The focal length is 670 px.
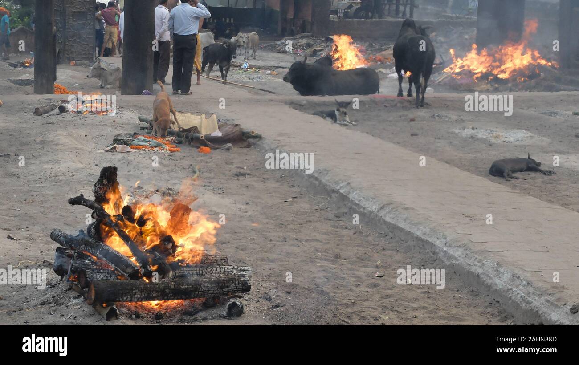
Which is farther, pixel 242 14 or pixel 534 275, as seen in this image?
pixel 242 14

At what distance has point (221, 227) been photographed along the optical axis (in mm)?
6586

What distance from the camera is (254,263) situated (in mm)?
5602

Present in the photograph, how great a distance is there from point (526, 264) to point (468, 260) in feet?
1.53

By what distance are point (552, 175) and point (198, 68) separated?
30.4 feet

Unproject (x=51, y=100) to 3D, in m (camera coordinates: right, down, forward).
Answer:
(-4.39, -1.51, 12.43)

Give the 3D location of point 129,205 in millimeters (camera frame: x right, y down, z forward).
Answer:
(-1115, 163, 4684)

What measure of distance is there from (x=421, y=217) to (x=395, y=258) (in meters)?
0.59

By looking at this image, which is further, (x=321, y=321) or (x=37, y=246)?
(x=37, y=246)

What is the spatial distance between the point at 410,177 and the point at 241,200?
2.03 meters

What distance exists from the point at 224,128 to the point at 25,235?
505cm

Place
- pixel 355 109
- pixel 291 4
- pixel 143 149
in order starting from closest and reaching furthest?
1. pixel 143 149
2. pixel 355 109
3. pixel 291 4

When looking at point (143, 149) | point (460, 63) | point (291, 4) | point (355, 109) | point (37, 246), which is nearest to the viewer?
point (37, 246)

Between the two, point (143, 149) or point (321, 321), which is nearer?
point (321, 321)

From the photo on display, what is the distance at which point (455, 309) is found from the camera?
4.93 metres

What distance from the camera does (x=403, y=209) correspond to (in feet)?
21.7

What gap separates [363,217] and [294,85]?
947 centimetres

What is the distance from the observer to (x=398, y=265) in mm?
5824

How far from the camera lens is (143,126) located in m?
10.9

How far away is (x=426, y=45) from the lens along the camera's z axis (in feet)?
48.3

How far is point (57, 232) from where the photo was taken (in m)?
4.76

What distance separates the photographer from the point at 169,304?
173 inches

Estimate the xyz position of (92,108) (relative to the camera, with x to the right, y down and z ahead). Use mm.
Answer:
(-3401, -1280, 11602)
